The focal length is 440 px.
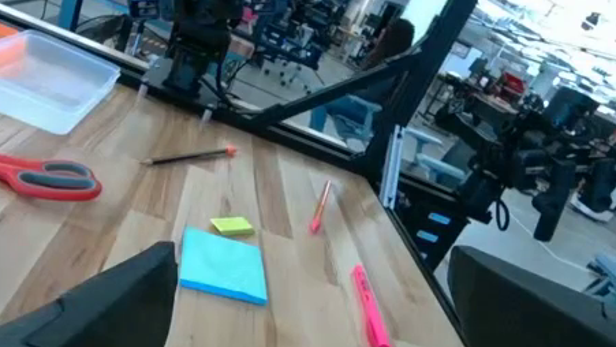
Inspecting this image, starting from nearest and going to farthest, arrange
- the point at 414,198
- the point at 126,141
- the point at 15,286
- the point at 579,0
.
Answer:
the point at 15,286 → the point at 126,141 → the point at 414,198 → the point at 579,0

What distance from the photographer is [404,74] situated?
767mm

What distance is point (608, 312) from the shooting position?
7.4cm

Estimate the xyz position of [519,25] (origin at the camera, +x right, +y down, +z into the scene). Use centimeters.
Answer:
(178.7, -125.3, 388.2)

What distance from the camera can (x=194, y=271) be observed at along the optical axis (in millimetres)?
364

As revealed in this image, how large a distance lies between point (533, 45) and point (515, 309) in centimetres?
441.9

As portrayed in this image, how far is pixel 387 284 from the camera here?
1.665 ft

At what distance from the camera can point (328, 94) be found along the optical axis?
0.75m

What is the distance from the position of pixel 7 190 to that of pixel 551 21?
4339 mm

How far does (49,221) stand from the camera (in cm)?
34.6

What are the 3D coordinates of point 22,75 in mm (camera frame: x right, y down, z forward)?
(-370, -127, 554)

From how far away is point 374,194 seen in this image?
2.514 feet

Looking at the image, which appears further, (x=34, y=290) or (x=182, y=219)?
(x=182, y=219)

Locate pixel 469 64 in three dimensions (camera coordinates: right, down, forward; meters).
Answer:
(1.363, -0.920, 3.871)

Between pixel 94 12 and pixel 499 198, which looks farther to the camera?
pixel 94 12

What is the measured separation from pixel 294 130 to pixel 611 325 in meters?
0.76

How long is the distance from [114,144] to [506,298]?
0.50 m

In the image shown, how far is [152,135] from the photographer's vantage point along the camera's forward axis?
0.57 meters

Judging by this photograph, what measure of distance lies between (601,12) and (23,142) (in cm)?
441.3

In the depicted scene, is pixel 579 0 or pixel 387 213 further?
pixel 579 0

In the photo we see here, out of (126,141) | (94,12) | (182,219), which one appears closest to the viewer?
(182,219)

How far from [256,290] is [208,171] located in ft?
0.74

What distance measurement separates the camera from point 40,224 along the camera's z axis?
33.8cm
